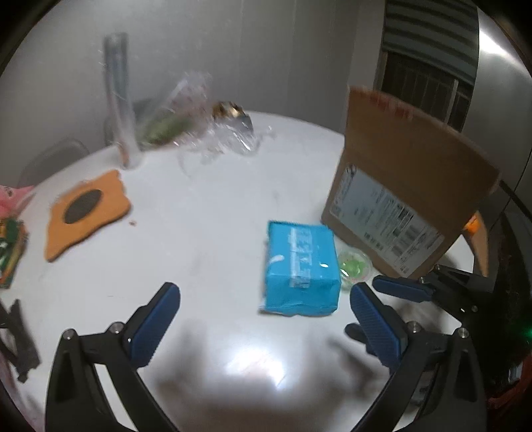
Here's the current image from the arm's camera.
**Question:** A person stands opposite the camera, facing it. Is 'reach right from the blue snack packet at (301, 268)' the right advice for getting the tall shiny tube?
**Answer:** yes

**Question:** From the camera's view, the blue snack packet at (301, 268) is not on which side of the tall shiny tube: right or left?
**Answer:** left

**Question:** Splitting the image down the middle, would the left piece hold less or more of the cardboard box at (409, 186) than the right piece?
**Answer:** less

**Question:** If a cord tied at the lens exactly reached the tall shiny tube, would it be too short for the blue snack packet at (301, 268)?
**Answer:** no

**Question:** Which fits the blank to make this false, farther from or closer to: 'the tall shiny tube is ___ the camera than the blue snack packet at (301, 268)'?
**Answer:** closer to

